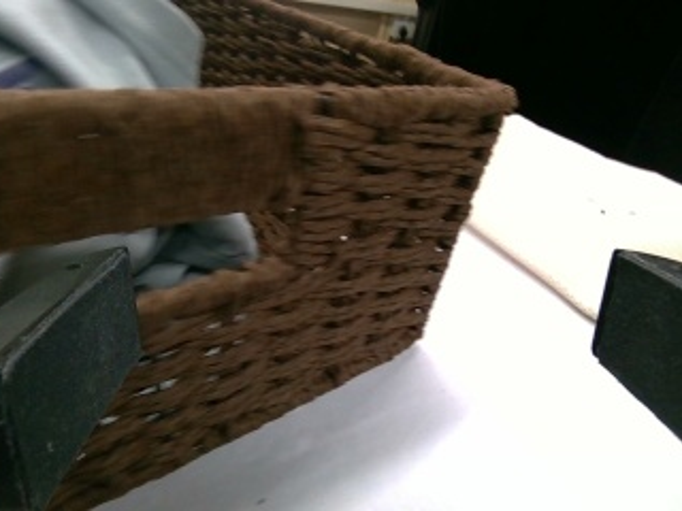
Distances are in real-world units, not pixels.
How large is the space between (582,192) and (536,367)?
0.853 feet

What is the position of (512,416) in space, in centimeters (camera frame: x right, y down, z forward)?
(7.4, 7.0, 20.4)

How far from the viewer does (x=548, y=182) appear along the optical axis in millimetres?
438

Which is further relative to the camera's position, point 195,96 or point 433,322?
point 433,322

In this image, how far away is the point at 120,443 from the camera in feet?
0.43

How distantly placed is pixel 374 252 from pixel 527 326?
0.456 ft

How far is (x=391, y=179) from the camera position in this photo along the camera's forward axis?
146mm

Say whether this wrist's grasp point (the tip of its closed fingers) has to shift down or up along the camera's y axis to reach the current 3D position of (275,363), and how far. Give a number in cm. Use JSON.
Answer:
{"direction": "down", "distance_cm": 3.5}

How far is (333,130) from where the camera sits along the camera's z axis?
0.390ft

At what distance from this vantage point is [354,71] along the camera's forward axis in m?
0.22

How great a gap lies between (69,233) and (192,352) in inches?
2.16

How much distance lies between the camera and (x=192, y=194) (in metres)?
0.10

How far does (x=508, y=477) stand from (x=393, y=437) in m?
0.04

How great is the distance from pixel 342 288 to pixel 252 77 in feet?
0.65

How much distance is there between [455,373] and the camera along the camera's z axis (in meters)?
0.22

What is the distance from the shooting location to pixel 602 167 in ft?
1.65

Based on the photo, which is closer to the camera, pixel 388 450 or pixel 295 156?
pixel 295 156

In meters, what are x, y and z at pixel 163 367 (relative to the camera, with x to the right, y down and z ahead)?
(-0.049, 0.031, 0.126)

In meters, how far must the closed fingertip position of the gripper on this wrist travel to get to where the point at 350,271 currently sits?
0.05

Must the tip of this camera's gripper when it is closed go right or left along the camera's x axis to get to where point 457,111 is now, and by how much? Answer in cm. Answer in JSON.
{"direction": "right", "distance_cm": 3.2}

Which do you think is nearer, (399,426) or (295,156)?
(295,156)

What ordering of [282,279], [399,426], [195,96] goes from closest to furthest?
[195,96] < [282,279] < [399,426]

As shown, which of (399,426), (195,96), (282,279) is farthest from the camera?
(399,426)

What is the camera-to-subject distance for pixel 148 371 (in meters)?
0.12

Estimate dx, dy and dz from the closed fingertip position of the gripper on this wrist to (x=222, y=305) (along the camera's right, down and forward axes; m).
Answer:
(-0.037, 0.012, 0.016)

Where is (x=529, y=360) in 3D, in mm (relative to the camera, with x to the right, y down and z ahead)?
(94, 53, 236)

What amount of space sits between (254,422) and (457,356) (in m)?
0.11
